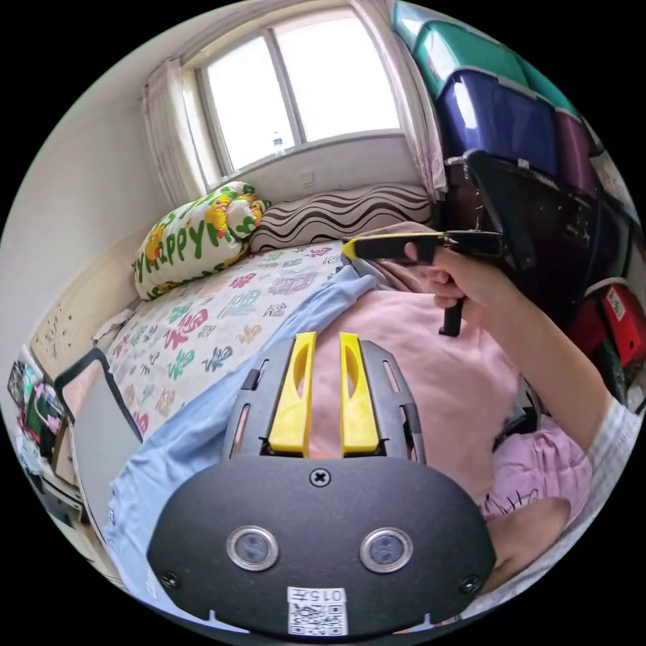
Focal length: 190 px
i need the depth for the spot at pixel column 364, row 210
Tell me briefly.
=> Depth: 894 mm.
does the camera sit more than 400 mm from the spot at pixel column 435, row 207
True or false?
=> true
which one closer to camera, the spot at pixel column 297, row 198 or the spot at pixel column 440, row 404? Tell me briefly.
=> The spot at pixel column 440, row 404, it seems.
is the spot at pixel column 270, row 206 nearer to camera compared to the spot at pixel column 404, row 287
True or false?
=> false
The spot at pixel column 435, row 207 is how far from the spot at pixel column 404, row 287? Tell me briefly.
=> Estimated: 822 mm.
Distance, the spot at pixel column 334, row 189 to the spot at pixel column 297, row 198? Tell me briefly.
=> Around 279 mm, point to point.
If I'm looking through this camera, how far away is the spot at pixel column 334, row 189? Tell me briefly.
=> 1089 mm, roughly.
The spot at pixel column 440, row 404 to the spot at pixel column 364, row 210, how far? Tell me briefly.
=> Somewhere around 1008 mm.
